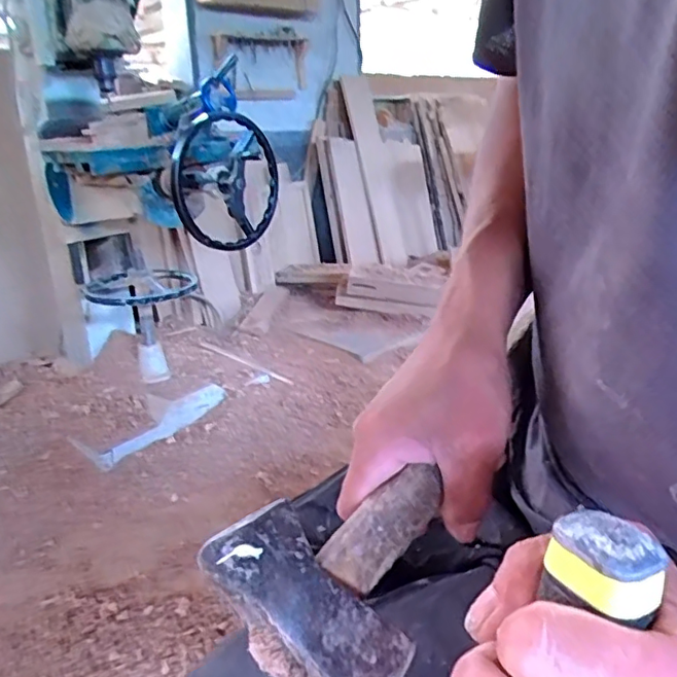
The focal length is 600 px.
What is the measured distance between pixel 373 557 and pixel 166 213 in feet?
4.229

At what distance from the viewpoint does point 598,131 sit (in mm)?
248

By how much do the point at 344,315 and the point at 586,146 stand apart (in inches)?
88.99

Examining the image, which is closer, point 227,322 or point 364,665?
point 364,665

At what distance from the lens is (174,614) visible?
112.0cm

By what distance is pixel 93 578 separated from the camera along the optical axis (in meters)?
1.246

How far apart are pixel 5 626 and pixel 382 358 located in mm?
1366

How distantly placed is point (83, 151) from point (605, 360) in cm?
132.3

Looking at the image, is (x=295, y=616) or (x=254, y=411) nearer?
(x=295, y=616)

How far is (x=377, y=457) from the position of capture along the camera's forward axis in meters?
0.312

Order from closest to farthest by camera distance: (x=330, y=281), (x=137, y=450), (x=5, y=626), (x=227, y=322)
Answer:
1. (x=5, y=626)
2. (x=137, y=450)
3. (x=227, y=322)
4. (x=330, y=281)

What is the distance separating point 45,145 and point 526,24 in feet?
4.239

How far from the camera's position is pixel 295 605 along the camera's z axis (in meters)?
0.246

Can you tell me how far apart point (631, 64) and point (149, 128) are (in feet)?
4.221

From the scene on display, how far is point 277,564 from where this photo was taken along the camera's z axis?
258 mm

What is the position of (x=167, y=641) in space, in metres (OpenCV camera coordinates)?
(-0.307, 0.543, 1.070)

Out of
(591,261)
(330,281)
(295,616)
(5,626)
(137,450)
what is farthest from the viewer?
(330,281)

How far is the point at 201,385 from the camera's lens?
1782 mm

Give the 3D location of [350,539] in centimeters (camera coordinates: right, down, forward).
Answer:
(0.6, 9.4, 28.0)

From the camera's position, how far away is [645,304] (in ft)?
0.754

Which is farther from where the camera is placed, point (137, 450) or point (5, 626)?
point (137, 450)

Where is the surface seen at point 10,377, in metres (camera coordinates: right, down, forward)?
(-0.997, 0.117, 1.816)

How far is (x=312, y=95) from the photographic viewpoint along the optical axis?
108.56 inches
